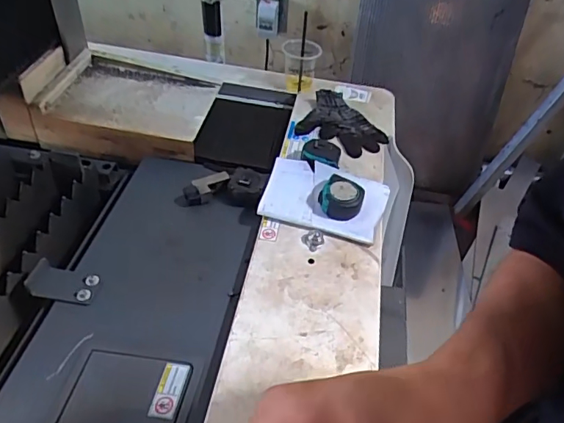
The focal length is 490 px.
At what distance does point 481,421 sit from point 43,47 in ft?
3.408

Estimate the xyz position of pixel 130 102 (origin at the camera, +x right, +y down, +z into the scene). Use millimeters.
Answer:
(-305, -223, 1044)

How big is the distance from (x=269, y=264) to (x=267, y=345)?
14.9 cm

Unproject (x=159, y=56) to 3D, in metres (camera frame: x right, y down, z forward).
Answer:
(-0.294, -0.381, 1.240)

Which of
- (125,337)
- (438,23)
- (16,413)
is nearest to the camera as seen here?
(16,413)

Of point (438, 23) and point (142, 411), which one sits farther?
point (438, 23)

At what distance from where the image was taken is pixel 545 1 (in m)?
1.843

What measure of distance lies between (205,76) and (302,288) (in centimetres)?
58.5

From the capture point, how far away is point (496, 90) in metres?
1.984

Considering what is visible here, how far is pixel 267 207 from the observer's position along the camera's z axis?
33.16 inches

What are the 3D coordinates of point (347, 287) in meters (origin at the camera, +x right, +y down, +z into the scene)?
(0.105, 0.119, 0.766)

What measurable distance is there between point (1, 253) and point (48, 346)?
25.9 cm

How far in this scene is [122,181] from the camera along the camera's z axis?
1.029m

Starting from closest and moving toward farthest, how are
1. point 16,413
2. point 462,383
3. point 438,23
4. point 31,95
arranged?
point 462,383
point 16,413
point 31,95
point 438,23

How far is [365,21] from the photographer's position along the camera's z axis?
2.030 meters

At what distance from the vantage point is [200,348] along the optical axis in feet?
2.331

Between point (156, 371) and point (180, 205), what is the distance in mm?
315

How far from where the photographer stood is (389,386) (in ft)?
0.599

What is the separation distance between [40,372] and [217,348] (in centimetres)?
21.9

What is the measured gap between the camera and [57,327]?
2.378ft

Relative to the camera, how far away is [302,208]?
0.871 m

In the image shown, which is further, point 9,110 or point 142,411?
point 9,110

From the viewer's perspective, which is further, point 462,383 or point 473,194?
point 473,194
